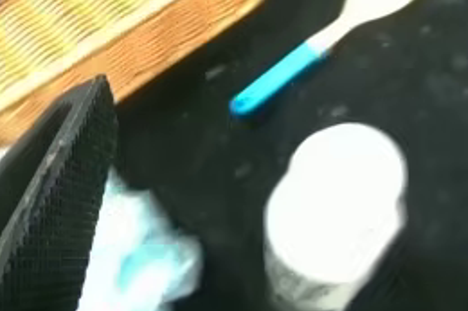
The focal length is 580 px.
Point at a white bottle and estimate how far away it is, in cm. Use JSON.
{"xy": [333, 222], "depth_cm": 21.6}
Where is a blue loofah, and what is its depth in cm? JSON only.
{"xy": [105, 306], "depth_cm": 25.9}
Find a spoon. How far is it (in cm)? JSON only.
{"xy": [330, 36], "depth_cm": 42.2}
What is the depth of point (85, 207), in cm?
10.6
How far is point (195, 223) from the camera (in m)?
0.35
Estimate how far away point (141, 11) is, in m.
0.35
